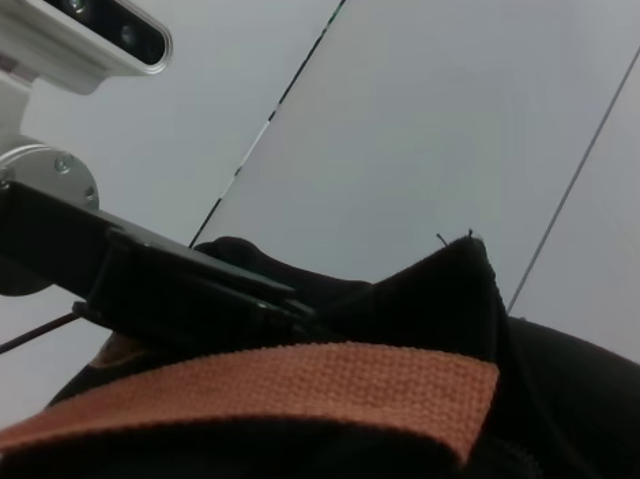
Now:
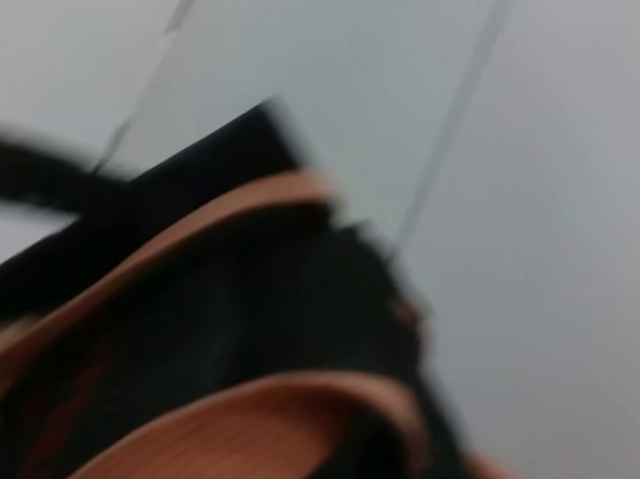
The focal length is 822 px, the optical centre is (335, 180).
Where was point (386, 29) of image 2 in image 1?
[502, 138]
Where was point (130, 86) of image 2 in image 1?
[246, 160]
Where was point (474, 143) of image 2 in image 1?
[582, 263]
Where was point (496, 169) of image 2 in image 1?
[602, 292]
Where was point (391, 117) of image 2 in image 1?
[499, 225]
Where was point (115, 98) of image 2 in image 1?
[231, 170]
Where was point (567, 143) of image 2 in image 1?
out of view
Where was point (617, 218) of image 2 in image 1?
out of view
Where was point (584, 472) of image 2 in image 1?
out of view
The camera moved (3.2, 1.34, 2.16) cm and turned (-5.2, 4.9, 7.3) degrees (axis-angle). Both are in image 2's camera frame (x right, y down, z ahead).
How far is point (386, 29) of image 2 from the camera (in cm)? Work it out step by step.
In image 1: (502, 138)
Lens distortion: small
With the camera's turn undone = (502, 138) rotated by (5.2, -4.9, -7.3) degrees = (420, 47)
Disparity in x = 420 - 386 = 34 px
Pixels from centre = 420 - 335 = 85 px
Depth = (focal length × move right - pixels from centre × move ahead) / disparity = (822 × 3.2 - 85 × 2.16) / 34 = (2630.4 - 183.6) / 34 = 2446.8 / 34 = 72.0 cm
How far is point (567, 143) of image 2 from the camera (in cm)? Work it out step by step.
In image 1: out of view, so can't triangulate
Estimated depth ≈ 63.1 cm
